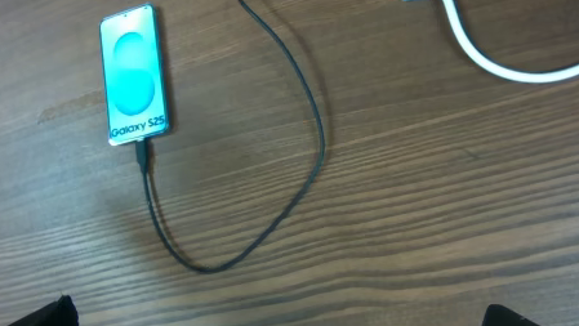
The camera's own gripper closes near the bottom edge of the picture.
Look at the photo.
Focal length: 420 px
1. sideways offset the phone near (132, 61) vs gripper
Report lengths in centimetres.
15.9 cm to the left
2. Compute the depth of the phone near (132, 61) in camera coordinates. Report lengths in centimetres.
44.5 cm
